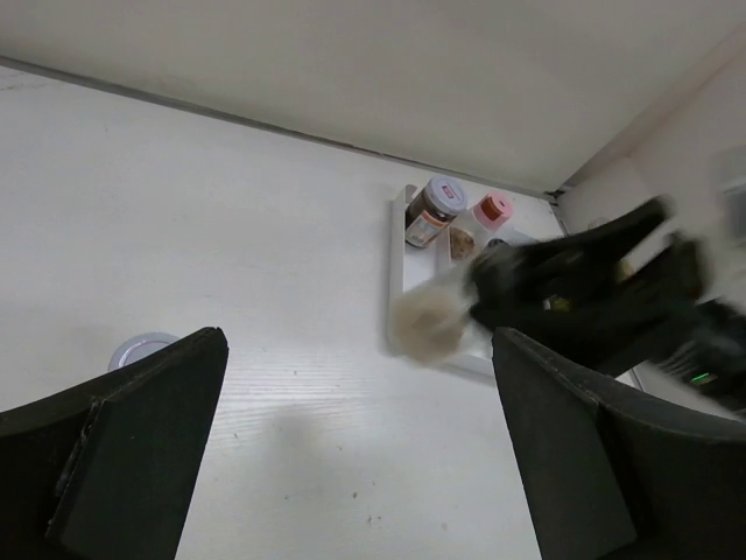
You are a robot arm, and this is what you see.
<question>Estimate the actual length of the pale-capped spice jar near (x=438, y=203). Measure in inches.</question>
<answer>4.0</answer>
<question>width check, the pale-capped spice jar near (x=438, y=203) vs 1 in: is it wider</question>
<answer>yes</answer>
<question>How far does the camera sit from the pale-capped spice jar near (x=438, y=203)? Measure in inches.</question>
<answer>23.5</answer>
